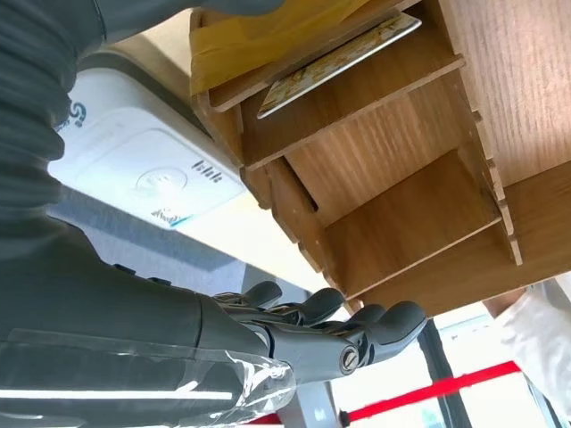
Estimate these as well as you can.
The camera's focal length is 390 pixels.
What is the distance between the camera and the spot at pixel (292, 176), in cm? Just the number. 23.3
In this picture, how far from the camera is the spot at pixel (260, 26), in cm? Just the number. 16.2
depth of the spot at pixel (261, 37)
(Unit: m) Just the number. 0.159
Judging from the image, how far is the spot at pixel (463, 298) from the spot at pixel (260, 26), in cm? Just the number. 18.3
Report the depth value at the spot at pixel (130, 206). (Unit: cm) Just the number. 27.1
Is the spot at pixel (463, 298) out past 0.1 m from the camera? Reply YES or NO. YES
